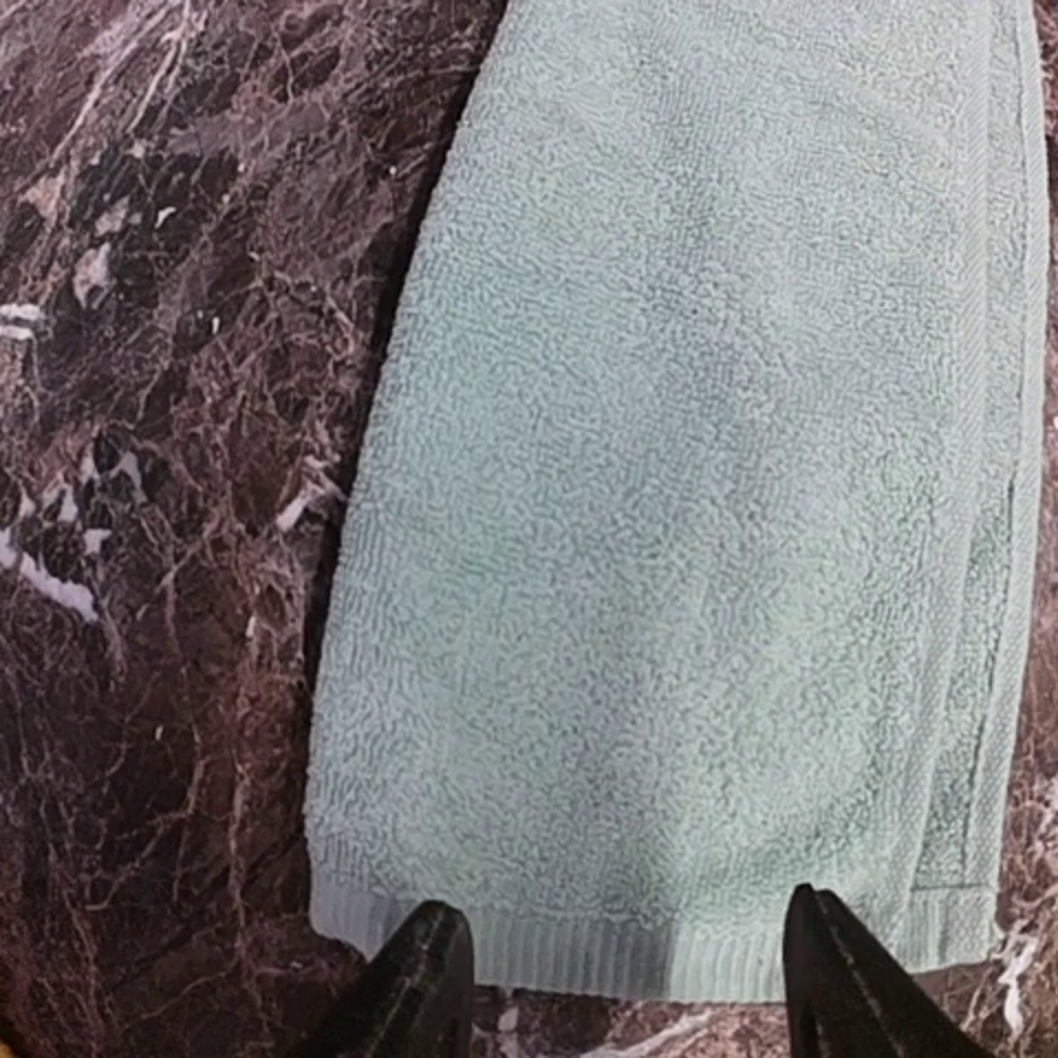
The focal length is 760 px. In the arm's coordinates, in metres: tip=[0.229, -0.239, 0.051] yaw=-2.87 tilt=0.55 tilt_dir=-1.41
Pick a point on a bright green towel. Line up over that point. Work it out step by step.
Bright green towel: at (671, 655)
Going straight down, the gripper lands at: (613, 850)
Error right in the image ~ 0.011 m
Error up in the image ~ 0.036 m
Image right, in the arm's axes = (cos(yaw), sin(yaw)) = (cos(-2.87), sin(-2.87)) = (-0.963, -0.268)
Image up, in the arm's axes = (-sin(yaw), cos(yaw)) = (0.268, -0.963)
Move = error right * image right + error up * image up = 0.011 * (-0.963, -0.268) + 0.036 * (0.268, -0.963) = (-0.001, -0.038) m
New position = tip + move = (0.229, -0.239) + (-0.001, -0.038) = (0.228, -0.277) m
Distance to move = sqrt((-0.001)**2 + (-0.038)**2) = 0.038 m
Lined up to begin with (within 0.02 m)? 0.038 >= 0.02, so no
